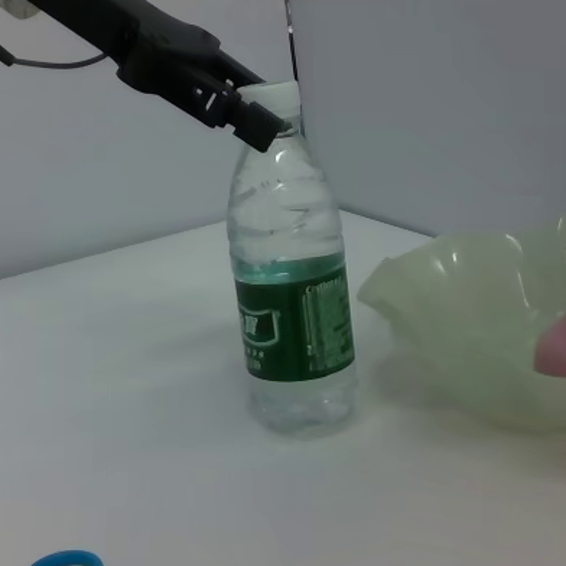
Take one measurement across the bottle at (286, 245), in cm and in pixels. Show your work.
Actual size ≈ 18.2 cm
Edge pixels: (270, 85), (306, 434)
Apparent size = √((306 − 270)² + (434 − 85)²) = 351 px
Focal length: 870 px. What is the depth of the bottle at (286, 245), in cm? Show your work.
Depth = focal length × actual size / apparent size = 870 × 18.2 / 351 = 45.1 cm
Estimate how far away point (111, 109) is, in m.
0.860
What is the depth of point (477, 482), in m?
0.408
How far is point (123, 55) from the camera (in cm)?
44.7
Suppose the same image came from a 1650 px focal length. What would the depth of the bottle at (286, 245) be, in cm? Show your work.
Depth = focal length × actual size / apparent size = 1650 × 18.2 / 351 = 85.6 cm
